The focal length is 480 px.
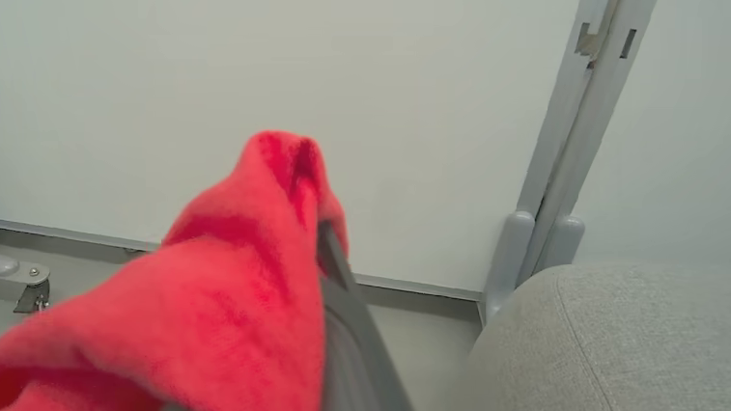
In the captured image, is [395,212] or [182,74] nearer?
[182,74]

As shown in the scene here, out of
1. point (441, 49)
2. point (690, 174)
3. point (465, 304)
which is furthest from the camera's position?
point (465, 304)

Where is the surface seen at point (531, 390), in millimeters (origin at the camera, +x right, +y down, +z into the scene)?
(123, 141, 399)

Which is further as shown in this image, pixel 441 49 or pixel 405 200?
pixel 405 200

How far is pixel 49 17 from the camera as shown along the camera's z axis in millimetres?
587

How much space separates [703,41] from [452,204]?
34.8cm

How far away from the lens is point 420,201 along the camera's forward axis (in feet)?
2.40

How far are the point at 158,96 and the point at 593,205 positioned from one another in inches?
25.19

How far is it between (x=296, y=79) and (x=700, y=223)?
58.7 centimetres

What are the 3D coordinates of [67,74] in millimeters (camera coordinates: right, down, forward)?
(-447, -197, 631)

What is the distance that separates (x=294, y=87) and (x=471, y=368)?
40.6 cm

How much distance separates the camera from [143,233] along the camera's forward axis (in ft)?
2.54

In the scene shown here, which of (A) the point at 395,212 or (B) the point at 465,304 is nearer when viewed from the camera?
(A) the point at 395,212

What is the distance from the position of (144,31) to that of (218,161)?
21.9 cm

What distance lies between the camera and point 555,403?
0.37m

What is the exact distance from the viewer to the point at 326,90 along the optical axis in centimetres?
64.7

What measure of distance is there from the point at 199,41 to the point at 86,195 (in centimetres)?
35.4

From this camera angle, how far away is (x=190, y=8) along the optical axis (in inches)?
23.09

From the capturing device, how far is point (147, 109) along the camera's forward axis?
0.66m

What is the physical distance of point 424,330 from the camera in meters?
0.83

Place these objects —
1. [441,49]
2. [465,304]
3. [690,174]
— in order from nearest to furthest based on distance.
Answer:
[441,49] → [690,174] → [465,304]

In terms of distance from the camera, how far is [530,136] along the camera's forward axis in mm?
681

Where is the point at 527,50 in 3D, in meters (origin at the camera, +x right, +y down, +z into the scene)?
(0.197, -0.192, 0.622)
